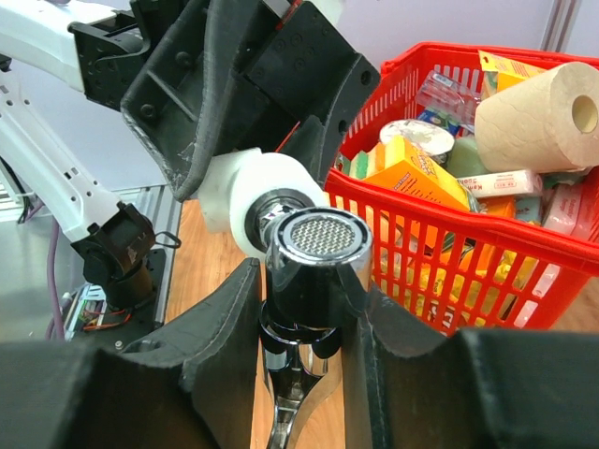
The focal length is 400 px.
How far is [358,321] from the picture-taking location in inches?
3.66

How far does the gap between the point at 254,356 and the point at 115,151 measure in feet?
2.435

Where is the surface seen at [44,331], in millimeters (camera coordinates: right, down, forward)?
(-347, 146, 542)

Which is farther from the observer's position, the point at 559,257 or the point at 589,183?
the point at 589,183

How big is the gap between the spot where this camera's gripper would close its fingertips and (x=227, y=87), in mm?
80

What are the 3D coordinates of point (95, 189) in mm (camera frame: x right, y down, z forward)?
(-242, -42, 474)

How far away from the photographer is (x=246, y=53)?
0.184m

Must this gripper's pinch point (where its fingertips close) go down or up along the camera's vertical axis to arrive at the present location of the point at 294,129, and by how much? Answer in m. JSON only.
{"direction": "up", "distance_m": 0.067}

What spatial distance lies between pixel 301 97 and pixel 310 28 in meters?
0.033

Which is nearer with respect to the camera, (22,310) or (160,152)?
(160,152)

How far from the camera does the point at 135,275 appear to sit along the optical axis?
1.740 ft

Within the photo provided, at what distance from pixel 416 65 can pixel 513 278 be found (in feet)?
1.455

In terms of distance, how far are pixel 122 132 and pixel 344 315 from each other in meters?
0.741

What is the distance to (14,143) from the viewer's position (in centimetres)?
42.2

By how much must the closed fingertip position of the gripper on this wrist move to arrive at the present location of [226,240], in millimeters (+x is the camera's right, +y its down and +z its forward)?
(-119, 10, 531)

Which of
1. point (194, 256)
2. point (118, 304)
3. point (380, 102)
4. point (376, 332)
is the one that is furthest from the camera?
point (194, 256)

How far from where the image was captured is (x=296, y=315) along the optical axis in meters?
0.121

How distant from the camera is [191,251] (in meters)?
0.663

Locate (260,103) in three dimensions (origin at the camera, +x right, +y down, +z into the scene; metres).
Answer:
(-0.019, -0.059, 0.196)

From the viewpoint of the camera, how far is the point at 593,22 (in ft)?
2.176

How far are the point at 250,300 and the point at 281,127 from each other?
0.388 feet

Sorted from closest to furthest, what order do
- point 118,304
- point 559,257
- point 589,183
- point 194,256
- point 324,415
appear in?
point 559,257
point 324,415
point 589,183
point 118,304
point 194,256

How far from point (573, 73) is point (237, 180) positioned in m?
0.436

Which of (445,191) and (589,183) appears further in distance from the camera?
(589,183)

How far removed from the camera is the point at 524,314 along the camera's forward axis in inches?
13.99

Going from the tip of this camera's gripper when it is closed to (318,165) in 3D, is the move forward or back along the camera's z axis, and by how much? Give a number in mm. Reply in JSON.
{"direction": "forward", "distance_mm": 41}

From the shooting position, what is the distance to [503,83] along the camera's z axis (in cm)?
52.5
